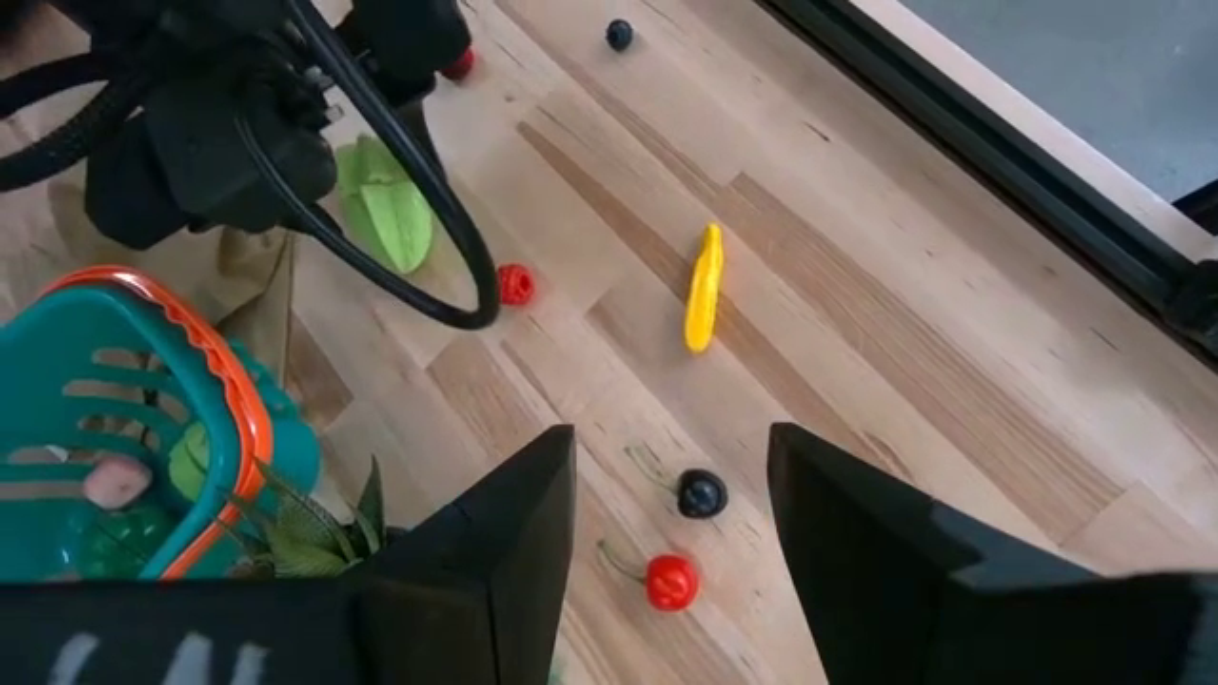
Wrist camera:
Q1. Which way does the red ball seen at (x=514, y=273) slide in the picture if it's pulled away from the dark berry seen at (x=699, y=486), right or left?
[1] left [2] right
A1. 1

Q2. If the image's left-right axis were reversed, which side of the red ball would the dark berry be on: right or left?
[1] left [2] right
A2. 1

